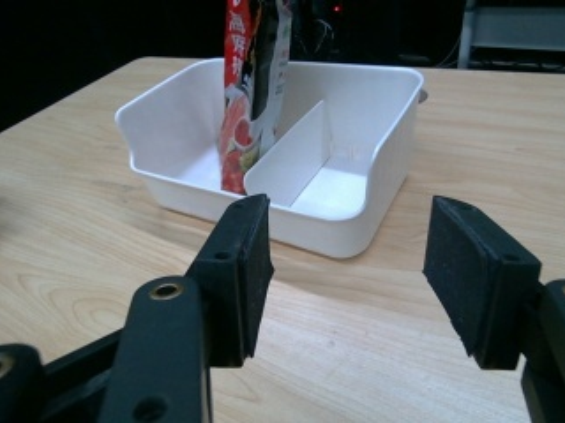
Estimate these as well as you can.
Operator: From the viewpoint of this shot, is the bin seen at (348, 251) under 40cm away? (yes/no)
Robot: yes
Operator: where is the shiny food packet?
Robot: it's standing inside the plastic container on the table, next to the divider.
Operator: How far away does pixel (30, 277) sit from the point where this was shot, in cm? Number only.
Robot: 34
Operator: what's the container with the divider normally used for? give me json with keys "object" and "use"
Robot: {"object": "container with a divider", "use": "holding and organizing small items"}
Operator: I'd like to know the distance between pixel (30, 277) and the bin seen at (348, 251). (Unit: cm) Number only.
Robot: 27
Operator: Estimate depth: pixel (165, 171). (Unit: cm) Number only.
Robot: 38
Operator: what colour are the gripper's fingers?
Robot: the gripper's fingers are black.
